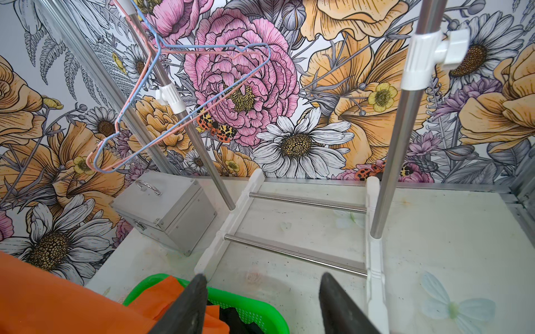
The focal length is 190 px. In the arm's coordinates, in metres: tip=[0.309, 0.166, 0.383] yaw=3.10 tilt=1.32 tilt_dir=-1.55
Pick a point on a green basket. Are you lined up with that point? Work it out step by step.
Green basket: at (255, 311)
Where the gripper would land if it went straight down: below the image
Offset right in the image ~ -0.090 m
Offset up in the image ~ 0.067 m
Image right, in the arm's axes = (cos(yaw), sin(yaw)) = (cos(3.10), sin(3.10)) = (-0.999, 0.042)
Image up, in the arm's axes = (-sin(yaw), cos(yaw)) = (-0.042, -0.999)
Move = offset right * image right + offset up * image up = -0.090 * (-0.999, 0.042) + 0.067 * (-0.042, -0.999) = (0.087, -0.071) m
Target = tip + move = (0.309, 0.166) + (0.087, -0.071) = (0.396, 0.095) m
Length of the move = sqrt(0.087**2 + (-0.071)**2) = 0.112 m
Lined up (within 0.02 m)? 0.112 >= 0.02, so no
